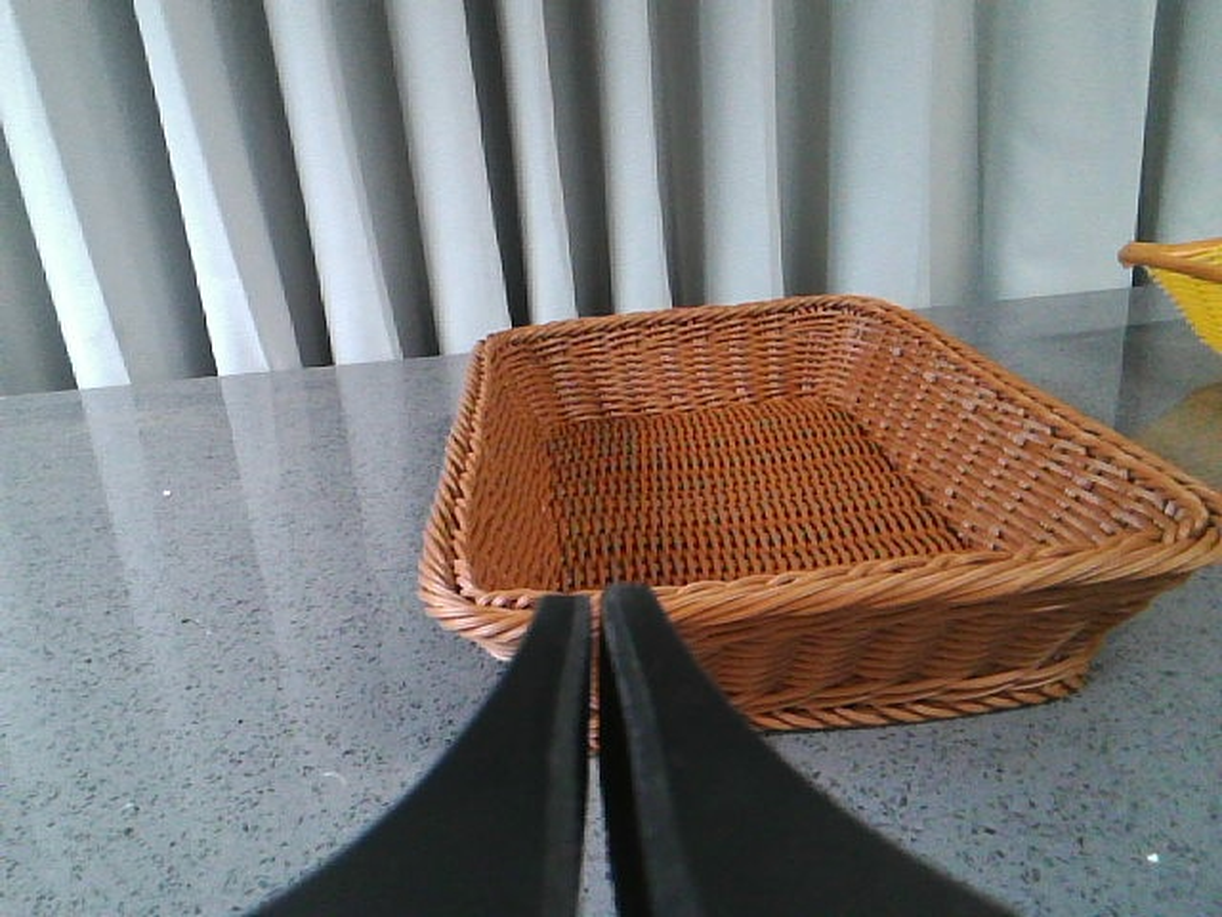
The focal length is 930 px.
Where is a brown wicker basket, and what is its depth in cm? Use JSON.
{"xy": [1125, 514], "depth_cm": 30.8}
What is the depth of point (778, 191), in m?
0.76
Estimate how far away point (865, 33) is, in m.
0.72
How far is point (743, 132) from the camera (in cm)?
73.1
